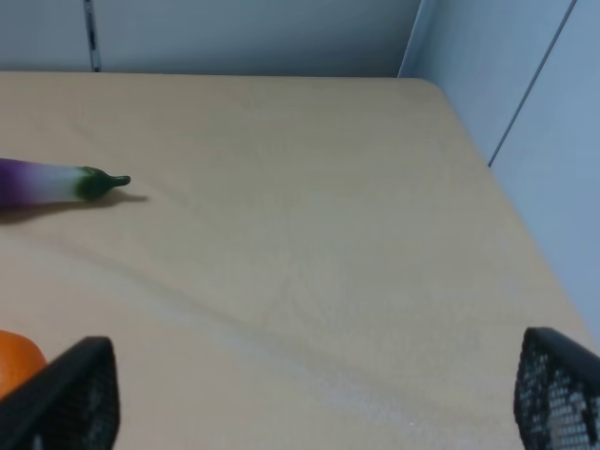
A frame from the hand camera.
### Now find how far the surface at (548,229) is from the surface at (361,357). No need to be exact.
About 22 cm

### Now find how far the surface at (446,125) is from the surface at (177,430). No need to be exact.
About 45 cm

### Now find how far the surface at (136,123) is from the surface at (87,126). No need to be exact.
About 5 cm

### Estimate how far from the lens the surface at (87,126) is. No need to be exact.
About 59 cm

